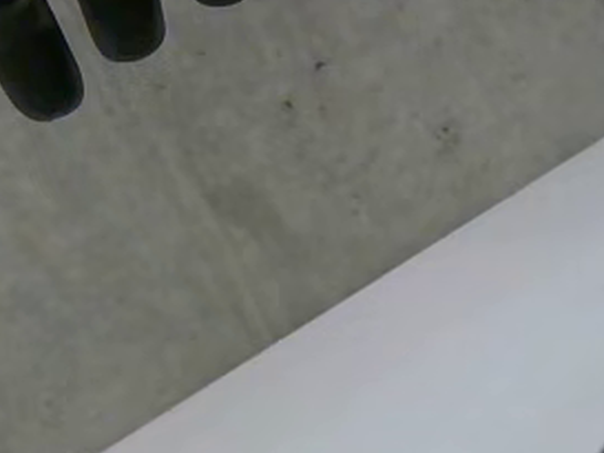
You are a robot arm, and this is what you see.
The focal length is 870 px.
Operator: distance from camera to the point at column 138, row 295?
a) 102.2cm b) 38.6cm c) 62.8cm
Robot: c
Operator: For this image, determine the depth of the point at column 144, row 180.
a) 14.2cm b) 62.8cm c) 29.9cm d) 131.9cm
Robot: b
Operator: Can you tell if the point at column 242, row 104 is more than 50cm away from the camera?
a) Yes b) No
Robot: a
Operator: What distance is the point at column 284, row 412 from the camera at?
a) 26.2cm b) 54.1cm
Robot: b
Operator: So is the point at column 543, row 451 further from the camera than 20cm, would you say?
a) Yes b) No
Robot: a
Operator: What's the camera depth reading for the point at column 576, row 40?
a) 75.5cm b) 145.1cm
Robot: a
